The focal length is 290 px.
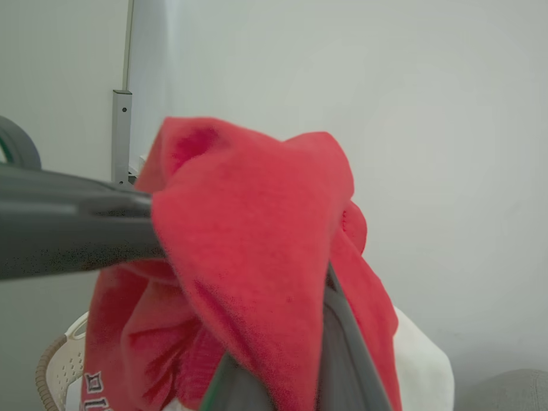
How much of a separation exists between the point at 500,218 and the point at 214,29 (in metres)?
0.793

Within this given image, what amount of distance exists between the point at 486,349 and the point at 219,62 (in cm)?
91.6

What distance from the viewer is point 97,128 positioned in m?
0.798

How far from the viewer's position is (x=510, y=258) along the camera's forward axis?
459mm

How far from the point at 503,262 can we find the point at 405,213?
0.193 meters

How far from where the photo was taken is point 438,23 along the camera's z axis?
0.473 m

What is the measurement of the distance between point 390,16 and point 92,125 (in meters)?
0.740

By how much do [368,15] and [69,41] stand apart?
588 millimetres

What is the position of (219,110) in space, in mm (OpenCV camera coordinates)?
(-149, -259, 834)

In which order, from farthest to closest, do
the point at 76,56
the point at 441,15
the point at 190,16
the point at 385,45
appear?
the point at 190,16 → the point at 76,56 → the point at 385,45 → the point at 441,15

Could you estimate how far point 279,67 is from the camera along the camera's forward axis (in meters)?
0.689

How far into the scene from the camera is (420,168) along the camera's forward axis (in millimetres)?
530

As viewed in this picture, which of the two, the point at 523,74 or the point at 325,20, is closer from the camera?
the point at 523,74

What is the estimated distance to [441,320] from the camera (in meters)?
0.552

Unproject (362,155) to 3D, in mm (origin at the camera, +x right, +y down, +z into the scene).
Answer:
(184, -105, 599)

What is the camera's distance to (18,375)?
52.0 cm

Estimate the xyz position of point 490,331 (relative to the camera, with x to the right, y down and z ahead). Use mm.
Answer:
(418, 244, 496)

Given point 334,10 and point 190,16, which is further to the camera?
point 190,16

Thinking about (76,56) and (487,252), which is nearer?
(487,252)

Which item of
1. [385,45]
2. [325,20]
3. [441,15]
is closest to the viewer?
[441,15]

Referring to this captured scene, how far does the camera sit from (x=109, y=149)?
2.726 feet

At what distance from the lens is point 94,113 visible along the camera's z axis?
785mm

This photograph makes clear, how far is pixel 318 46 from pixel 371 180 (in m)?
0.301
